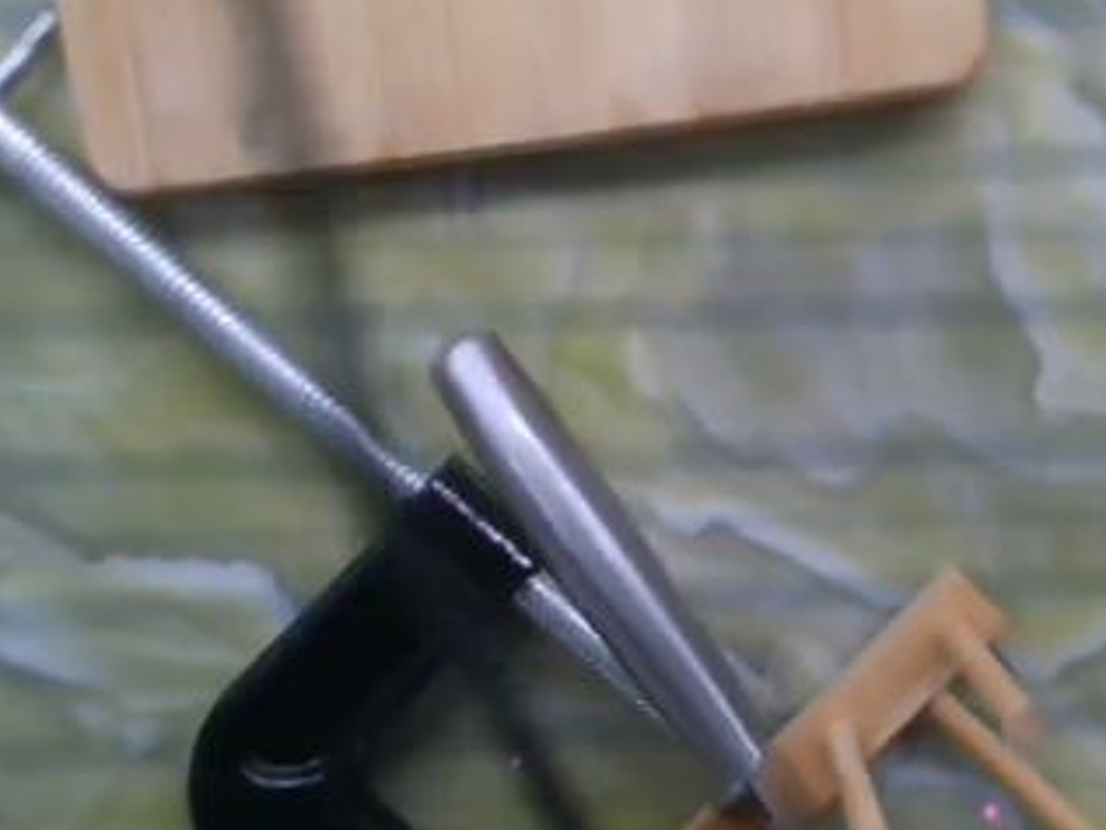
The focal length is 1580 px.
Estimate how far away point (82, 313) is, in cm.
43.3
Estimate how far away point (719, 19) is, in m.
0.415
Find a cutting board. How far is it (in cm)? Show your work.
Position in the image: (484, 40)
Edge pixels: (68, 63), (978, 63)
Size in pixels = 978 - 68 = 910 px
Actual size ≈ 23.8 cm
Distance = focal length * actual size / size in pixels = 1580 * 23.8 / 910 = 41.3 cm
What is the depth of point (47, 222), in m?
0.429
